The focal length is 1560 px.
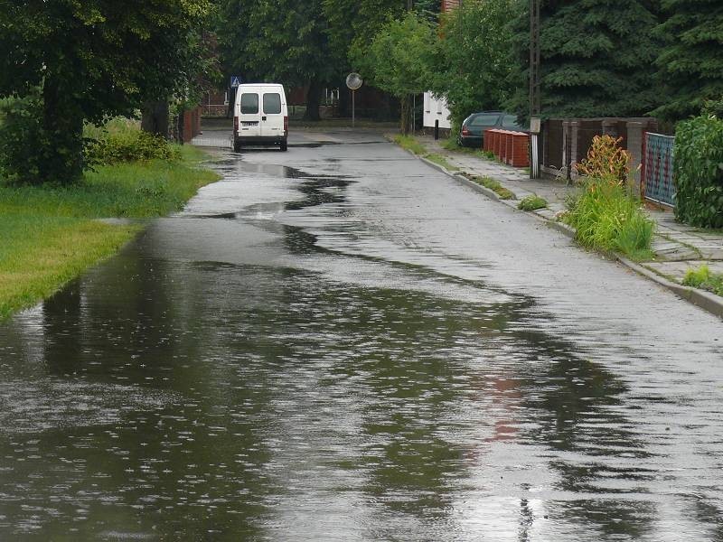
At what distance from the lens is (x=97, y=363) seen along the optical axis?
11148 millimetres

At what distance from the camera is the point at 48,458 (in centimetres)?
796

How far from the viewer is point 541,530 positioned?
658cm

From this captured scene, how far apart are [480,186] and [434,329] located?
72.2 ft

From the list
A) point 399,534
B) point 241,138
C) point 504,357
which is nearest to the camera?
point 399,534

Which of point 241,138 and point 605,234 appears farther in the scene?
point 241,138

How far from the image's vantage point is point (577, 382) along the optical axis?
1045 cm

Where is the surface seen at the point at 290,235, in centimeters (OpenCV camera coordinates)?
(-102, -52, 2247)

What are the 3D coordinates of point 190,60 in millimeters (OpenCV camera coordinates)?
(-3384, -4170, 30766)

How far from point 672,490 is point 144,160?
3391 cm

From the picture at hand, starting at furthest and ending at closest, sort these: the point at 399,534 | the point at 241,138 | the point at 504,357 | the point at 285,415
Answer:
1. the point at 241,138
2. the point at 504,357
3. the point at 285,415
4. the point at 399,534

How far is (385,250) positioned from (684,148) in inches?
228

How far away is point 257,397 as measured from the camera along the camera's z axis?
32.2ft

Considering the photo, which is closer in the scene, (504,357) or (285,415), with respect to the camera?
(285,415)

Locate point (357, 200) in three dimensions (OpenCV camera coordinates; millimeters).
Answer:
(-81, -1407, 30875)

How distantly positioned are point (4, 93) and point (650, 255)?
1484cm

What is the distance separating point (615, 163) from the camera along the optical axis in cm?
2272

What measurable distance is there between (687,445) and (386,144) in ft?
192

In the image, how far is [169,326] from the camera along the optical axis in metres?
13.1

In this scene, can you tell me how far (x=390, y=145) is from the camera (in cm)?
6450

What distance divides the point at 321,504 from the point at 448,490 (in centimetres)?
67

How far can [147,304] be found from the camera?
1455 centimetres

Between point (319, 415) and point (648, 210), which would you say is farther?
point (648, 210)
